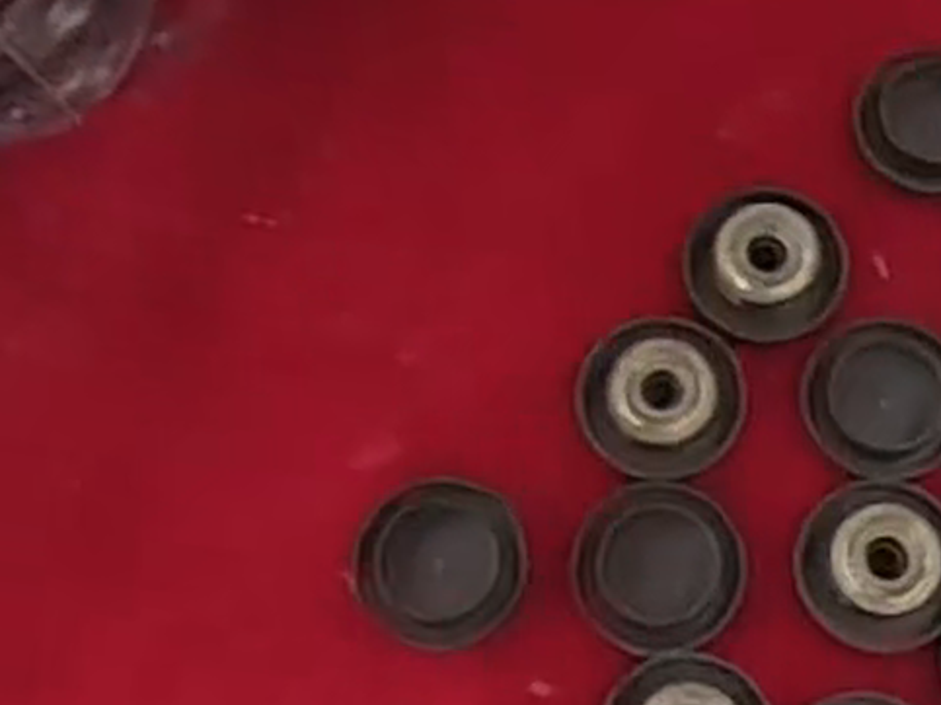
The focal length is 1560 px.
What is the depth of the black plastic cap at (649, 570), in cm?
30.3
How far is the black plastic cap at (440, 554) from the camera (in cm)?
30.3
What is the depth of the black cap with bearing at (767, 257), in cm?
32.2
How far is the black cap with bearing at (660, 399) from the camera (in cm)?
31.2
